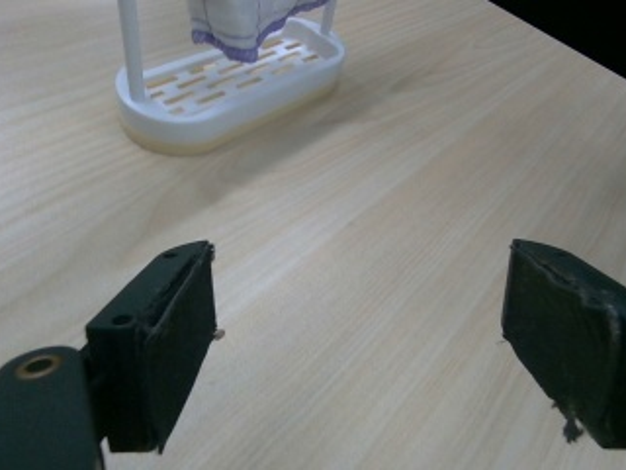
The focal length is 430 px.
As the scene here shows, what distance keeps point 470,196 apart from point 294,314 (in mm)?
150

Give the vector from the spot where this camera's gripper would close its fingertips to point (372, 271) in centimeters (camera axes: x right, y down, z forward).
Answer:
(1.8, 1.2, 11.0)

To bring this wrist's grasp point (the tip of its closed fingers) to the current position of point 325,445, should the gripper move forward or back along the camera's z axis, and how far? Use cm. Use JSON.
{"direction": "forward", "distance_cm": 5.4}

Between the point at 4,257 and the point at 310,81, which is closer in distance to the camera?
the point at 4,257

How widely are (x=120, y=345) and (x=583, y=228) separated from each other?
30.6 centimetres

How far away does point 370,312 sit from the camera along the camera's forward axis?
8.21 inches

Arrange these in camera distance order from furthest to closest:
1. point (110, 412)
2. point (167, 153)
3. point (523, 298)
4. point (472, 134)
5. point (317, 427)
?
point (472, 134)
point (167, 153)
point (317, 427)
point (523, 298)
point (110, 412)

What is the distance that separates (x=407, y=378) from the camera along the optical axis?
0.627ft

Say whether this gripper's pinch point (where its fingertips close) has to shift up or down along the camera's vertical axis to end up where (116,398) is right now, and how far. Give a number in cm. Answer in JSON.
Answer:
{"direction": "down", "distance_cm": 1.7}

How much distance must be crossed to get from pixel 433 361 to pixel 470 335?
27mm

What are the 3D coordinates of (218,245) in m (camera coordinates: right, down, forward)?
(-0.047, 0.005, 0.214)

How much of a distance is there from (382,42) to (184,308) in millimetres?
368

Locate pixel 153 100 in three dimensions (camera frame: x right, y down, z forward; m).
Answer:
(-0.085, -0.072, 0.230)

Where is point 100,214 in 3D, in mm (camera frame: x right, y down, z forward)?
(-104, -10, 211)

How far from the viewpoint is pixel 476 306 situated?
224 mm

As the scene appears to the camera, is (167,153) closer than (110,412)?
No

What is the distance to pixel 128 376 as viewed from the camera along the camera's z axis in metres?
0.063

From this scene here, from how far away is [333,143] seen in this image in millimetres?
280

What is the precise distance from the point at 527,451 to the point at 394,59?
0.309 meters

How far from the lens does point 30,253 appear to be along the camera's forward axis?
19.0cm

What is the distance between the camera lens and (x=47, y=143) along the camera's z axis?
0.755ft

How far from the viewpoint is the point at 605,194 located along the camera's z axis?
0.310 metres

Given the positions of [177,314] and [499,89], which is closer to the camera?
[177,314]

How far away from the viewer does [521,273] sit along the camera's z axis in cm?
9.0

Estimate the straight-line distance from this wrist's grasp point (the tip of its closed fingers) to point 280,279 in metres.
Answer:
0.101

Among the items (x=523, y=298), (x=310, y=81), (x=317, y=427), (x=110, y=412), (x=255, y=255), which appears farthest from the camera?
(x=310, y=81)

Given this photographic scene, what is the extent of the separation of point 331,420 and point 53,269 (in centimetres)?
13.6
